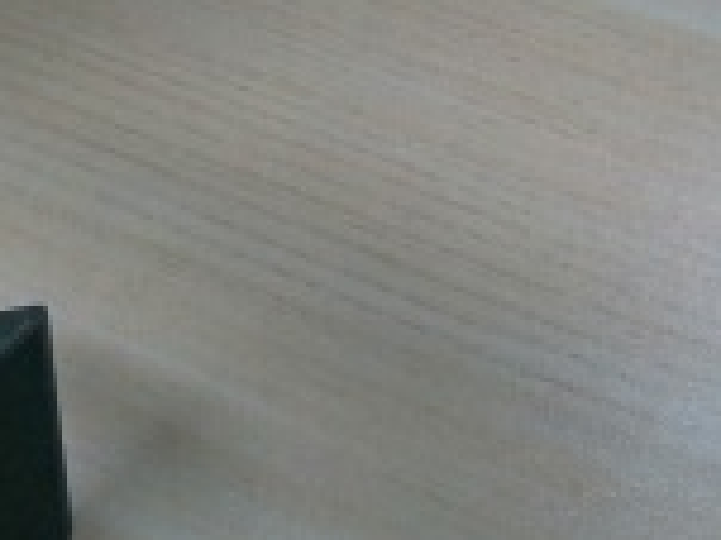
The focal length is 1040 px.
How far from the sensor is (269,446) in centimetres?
10.3

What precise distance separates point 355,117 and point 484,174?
1.7 cm

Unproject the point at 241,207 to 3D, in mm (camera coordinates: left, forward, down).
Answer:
(13, 116, -7)

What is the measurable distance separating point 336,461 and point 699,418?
0.119 ft

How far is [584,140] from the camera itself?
0.118m

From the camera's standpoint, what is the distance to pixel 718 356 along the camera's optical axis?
104mm

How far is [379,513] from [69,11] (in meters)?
0.074

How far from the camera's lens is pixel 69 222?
117 millimetres

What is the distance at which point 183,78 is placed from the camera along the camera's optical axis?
0.126 m

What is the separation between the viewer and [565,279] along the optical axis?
4.31 inches

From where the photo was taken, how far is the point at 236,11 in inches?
5.12

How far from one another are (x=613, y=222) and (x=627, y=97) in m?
0.017

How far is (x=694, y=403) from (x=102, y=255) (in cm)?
6.4

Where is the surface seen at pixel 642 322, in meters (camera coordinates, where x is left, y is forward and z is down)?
(-0.029, 0.106, 0.005)

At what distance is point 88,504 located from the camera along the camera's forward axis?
4.00 inches

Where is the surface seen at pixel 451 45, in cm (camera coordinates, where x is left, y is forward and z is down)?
(-1.1, 12.6, -2.7)

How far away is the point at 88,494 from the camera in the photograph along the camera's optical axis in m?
0.102
